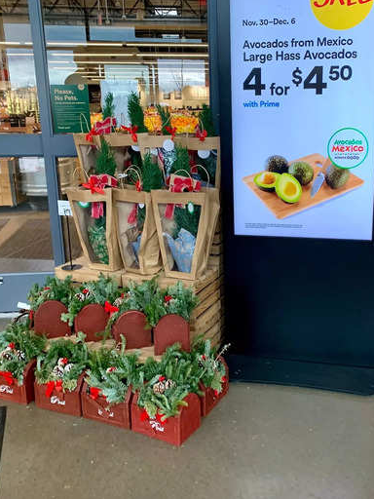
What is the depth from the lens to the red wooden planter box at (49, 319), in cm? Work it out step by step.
Edge pixels: (51, 300), (51, 338)
Physical size across the view ≈ 21.1 cm
Apparent size = 338 − 300 = 38 px
Focal length ≈ 500 px
Depth = focal length × physical size ÷ apparent size = 500 × 21.1 ÷ 38 = 277.6 cm
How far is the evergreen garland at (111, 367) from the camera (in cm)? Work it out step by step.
Edge pixels: (122, 339), (122, 402)
Physical size across the view ≈ 30.9 cm
Apparent size = 402 − 339 = 63 px
Depth = focal length × physical size ÷ apparent size = 500 × 30.9 ÷ 63 = 245.2 cm
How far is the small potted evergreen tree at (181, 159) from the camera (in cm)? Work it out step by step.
Edge pixels: (184, 147), (178, 174)
Physical size across the view ≈ 14.9 cm
Apparent size = √((184 − 178)² + (174 − 147)²) = 28 px
Depth = focal length × physical size ÷ apparent size = 500 × 14.9 ÷ 28 = 266.1 cm
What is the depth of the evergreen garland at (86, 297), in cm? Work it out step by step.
Edge pixels: (63, 317), (121, 288)
Physical size across the view ≈ 35.5 cm
Apparent size = √((121 − 63)² + (317 − 288)²) = 65 px
Depth = focal length × physical size ÷ apparent size = 500 × 35.5 ÷ 65 = 273.1 cm
